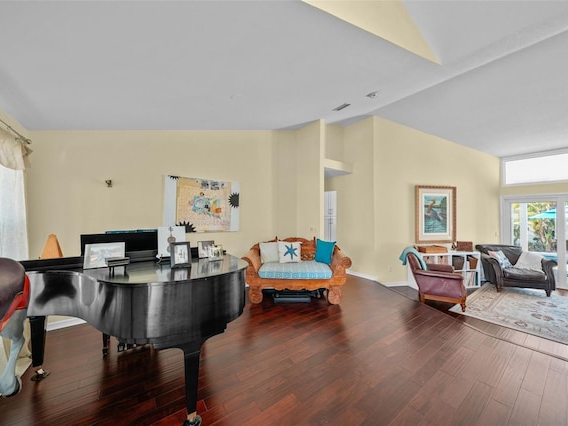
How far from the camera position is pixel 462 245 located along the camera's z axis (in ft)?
16.8

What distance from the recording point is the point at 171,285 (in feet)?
4.82

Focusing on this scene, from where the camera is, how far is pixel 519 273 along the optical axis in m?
4.63

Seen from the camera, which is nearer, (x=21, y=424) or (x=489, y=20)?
(x=21, y=424)

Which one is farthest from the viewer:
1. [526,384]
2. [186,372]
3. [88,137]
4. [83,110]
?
[88,137]

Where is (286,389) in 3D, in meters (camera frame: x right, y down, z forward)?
(0.03, 1.42, 1.83)

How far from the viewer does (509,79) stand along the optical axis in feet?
10.4

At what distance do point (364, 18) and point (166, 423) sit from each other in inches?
140

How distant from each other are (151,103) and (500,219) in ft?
27.3

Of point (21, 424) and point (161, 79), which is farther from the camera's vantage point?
point (161, 79)

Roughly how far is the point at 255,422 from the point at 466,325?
2.96 metres

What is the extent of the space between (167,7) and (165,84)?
1061mm

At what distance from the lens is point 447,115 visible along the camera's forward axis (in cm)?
436

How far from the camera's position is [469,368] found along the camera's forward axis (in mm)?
2054

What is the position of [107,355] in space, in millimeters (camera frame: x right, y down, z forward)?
(-1769, 1438, 2350)

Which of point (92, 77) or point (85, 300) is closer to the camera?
point (85, 300)

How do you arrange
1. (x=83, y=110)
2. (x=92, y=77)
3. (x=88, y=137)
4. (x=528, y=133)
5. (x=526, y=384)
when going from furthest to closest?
(x=528, y=133) > (x=88, y=137) > (x=83, y=110) > (x=92, y=77) > (x=526, y=384)

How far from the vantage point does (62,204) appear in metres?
3.33

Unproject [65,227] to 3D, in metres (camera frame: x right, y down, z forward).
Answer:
(-3.10, 0.21, 3.34)

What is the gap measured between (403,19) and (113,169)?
168 inches

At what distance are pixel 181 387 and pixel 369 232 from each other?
4154 mm

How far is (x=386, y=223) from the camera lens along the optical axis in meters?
4.89

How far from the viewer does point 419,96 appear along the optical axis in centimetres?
390
